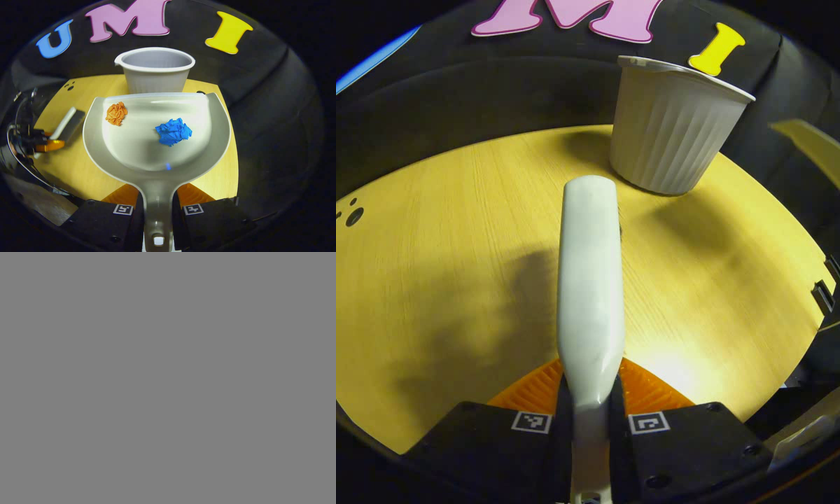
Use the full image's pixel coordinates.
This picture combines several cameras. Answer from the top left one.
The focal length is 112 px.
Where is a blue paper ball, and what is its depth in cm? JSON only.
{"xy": [173, 131], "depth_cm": 17.3}
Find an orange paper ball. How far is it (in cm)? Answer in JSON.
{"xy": [116, 113], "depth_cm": 18.6}
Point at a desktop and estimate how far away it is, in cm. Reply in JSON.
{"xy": [73, 168], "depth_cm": 31.6}
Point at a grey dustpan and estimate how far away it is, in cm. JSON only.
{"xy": [142, 150], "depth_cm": 17.1}
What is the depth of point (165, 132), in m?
0.176
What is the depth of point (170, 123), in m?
0.177
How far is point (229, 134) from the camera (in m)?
0.127
